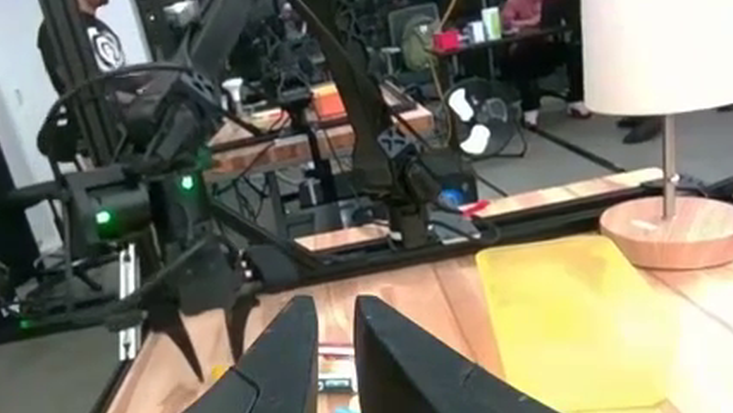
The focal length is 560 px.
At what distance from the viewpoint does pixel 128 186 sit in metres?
0.469

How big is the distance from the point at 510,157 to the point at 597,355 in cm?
366.7

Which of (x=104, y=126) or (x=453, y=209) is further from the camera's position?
(x=453, y=209)

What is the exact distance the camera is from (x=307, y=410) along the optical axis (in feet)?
0.218

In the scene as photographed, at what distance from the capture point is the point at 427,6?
15.036 ft

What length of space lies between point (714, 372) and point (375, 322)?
0.480m

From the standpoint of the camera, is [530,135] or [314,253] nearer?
[314,253]

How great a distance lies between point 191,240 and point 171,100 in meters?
0.126

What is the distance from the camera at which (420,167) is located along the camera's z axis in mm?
722

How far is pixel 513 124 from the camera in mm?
4420

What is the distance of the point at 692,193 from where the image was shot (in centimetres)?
75.6

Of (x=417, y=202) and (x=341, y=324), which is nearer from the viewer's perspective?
(x=341, y=324)

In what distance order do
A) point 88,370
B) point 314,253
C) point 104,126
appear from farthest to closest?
point 88,370 > point 314,253 > point 104,126

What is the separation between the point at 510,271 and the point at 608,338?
111mm

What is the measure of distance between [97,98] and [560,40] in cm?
445.0

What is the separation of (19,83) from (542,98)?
3.881 metres

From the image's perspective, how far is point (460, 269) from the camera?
0.727 meters

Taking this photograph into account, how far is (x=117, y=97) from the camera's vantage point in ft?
2.197

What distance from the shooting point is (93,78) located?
1.980 feet

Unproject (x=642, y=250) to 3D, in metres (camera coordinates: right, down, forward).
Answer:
(0.296, 0.049, 0.650)

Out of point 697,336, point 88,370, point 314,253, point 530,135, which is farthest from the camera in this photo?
point 530,135

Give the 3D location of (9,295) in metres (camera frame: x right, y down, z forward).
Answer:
(-0.519, 0.128, 0.751)

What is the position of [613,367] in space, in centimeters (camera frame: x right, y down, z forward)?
(18.0, 11.9, 43.6)
